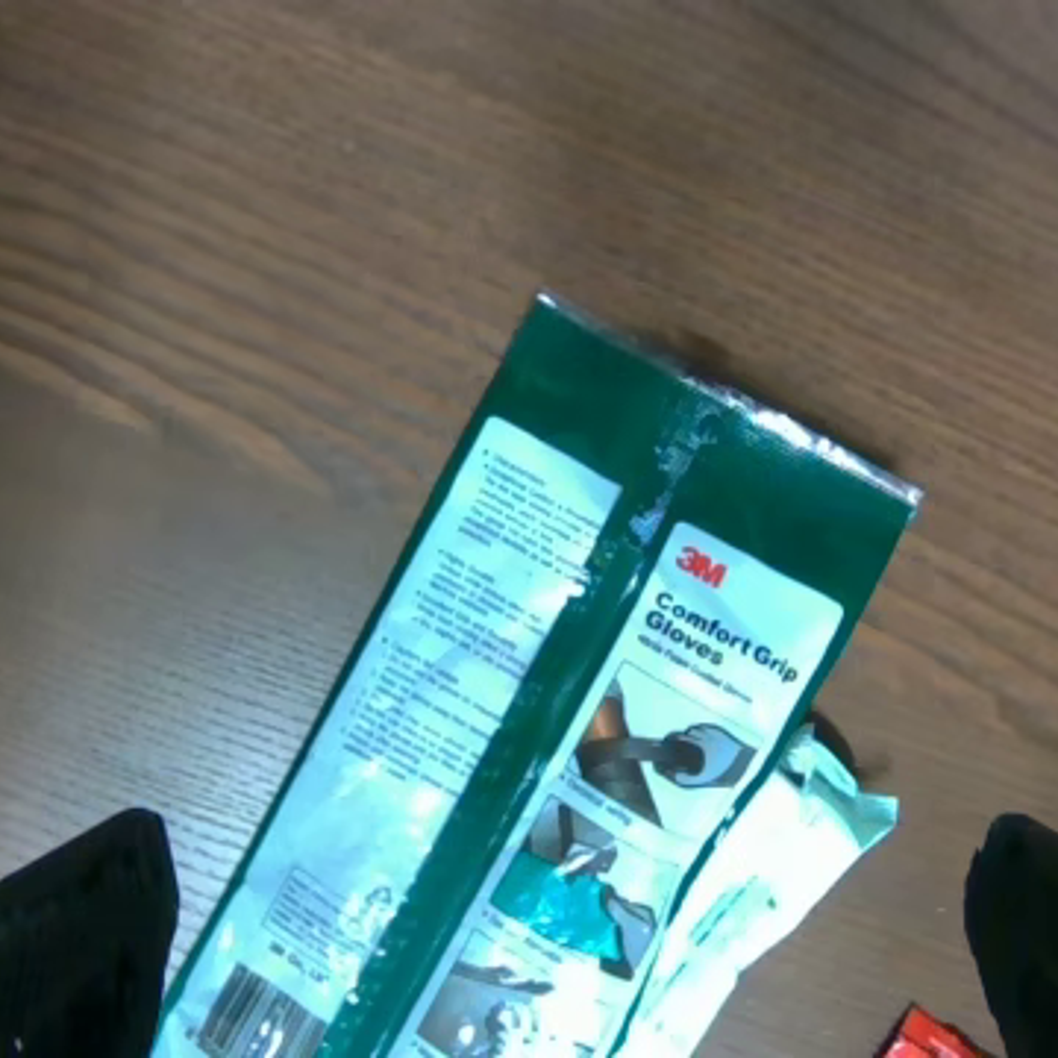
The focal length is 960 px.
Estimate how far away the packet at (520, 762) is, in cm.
30.6
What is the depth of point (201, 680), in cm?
31.5
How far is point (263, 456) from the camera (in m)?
0.313
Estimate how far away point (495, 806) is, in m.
0.299
